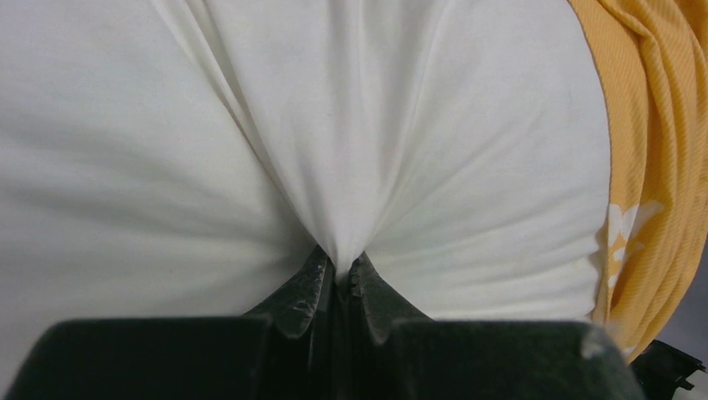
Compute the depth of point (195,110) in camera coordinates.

124 millimeters

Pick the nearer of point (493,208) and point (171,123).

point (171,123)

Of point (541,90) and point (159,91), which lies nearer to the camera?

point (159,91)

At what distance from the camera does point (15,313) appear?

111 millimeters

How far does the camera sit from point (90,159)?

116 millimeters

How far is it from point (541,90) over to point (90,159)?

185 millimeters

